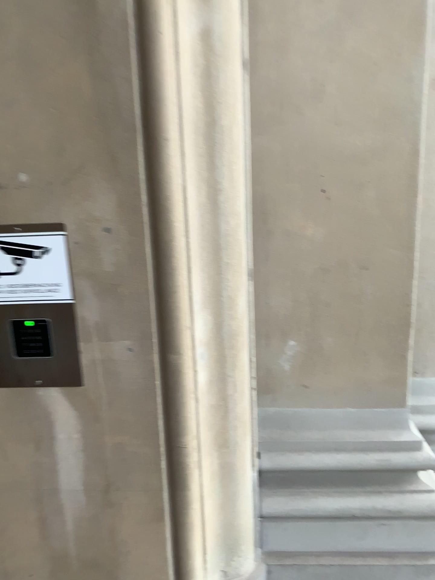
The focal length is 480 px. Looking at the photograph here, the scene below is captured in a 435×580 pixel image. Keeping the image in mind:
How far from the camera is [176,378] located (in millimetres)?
1026

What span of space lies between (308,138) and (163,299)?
1.92 ft

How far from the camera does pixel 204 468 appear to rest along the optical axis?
1.19 m

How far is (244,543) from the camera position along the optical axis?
1.31 m

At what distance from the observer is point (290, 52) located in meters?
1.19

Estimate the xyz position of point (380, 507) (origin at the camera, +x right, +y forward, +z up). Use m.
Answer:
(0.46, 1.37, -0.63)

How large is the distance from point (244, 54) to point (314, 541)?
1322mm

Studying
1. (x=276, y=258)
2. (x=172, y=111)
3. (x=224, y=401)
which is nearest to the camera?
(x=172, y=111)

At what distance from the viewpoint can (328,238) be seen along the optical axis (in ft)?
4.24

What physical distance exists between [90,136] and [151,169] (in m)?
0.13

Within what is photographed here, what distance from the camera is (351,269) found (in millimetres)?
1308

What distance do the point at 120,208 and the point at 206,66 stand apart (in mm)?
360

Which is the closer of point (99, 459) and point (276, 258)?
point (99, 459)

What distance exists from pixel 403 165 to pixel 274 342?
580 millimetres

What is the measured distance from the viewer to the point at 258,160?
4.13 ft

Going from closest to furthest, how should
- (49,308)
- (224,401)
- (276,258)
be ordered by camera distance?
(49,308)
(224,401)
(276,258)

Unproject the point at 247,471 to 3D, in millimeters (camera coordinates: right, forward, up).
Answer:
(81, 1279, -497)

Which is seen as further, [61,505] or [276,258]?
[276,258]

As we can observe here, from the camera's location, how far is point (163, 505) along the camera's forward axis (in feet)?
3.60

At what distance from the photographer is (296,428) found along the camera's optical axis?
4.65 feet

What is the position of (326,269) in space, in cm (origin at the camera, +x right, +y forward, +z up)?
(30, 131, 4)

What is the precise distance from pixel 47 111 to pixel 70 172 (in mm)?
118

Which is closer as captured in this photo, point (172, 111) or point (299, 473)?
point (172, 111)
